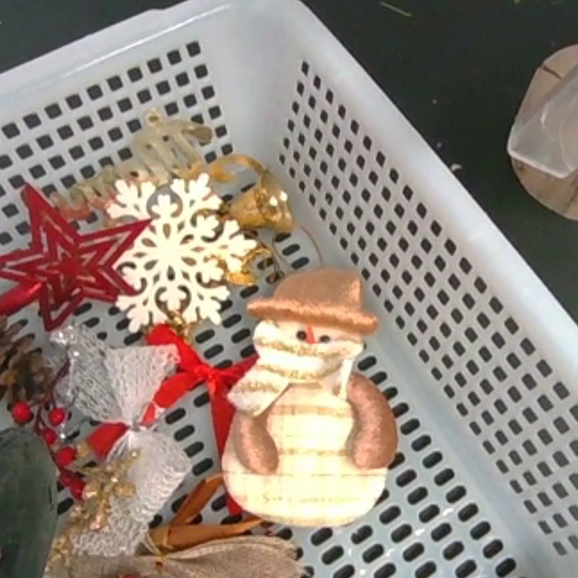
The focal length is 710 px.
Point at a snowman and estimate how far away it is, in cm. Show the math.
Pixel: (314, 441)
Edge pixels: (301, 526), (329, 269)
Span in pixels = √((329 - 301)² + (526 - 269)²) = 259 px
Real span ≈ 12.5 cm
Distance from the camera = focal length · real span / span in pixels = 710 · 12.5 / 259 = 34.3 cm
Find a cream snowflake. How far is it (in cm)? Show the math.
Pixel: (178, 262)
Edge pixels: (175, 182), (191, 323)
Span in pixels = √((191 - 175)² + (323 - 182)²) = 142 px
Real span ≈ 7.3 cm
Distance from the camera = focal length · real span / span in pixels = 710 · 7.3 / 142 = 36.5 cm
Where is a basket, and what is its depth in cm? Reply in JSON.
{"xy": [503, 539], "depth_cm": 32.7}
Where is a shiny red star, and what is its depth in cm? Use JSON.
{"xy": [67, 267], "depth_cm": 34.8}
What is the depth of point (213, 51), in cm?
35.1
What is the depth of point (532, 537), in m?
0.322
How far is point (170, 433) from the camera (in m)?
0.343
